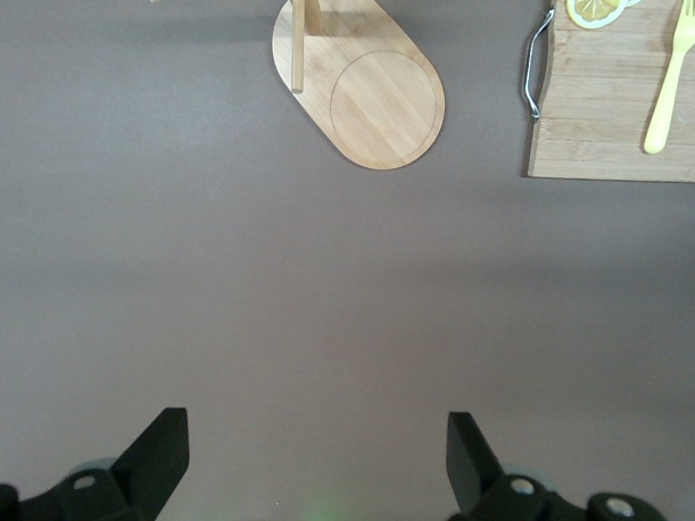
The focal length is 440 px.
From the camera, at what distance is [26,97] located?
51.3 centimetres

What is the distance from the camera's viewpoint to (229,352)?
23.22 inches

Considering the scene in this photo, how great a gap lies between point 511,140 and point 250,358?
429 mm

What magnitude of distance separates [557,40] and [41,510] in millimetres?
561

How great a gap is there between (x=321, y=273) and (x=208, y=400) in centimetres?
24.6

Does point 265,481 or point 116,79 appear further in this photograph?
point 265,481

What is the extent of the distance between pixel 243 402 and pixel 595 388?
1.588 ft

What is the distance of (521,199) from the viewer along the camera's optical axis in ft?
1.75

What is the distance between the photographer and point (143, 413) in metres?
0.61

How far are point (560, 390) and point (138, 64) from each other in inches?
26.46

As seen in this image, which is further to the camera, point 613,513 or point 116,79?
point 116,79

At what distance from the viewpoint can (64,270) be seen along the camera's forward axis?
22.20 inches

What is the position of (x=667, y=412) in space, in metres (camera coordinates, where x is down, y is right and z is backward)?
(0.211, 0.444, -0.603)

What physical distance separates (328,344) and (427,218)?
208 mm

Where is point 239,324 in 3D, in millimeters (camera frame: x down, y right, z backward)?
(85, -143, -580)

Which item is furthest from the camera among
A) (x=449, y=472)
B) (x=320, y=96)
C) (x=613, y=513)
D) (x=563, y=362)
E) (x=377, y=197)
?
(x=563, y=362)

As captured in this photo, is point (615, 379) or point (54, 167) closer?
point (54, 167)

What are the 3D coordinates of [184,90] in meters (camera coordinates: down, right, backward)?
(-0.196, -0.188, -0.509)

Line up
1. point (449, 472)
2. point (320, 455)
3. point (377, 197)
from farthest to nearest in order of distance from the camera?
point (320, 455) > point (377, 197) > point (449, 472)

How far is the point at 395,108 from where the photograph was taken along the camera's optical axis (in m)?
0.50

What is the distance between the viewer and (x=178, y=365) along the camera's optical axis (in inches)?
23.45

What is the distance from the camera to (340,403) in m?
0.61

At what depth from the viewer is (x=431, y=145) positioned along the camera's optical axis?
0.51 m
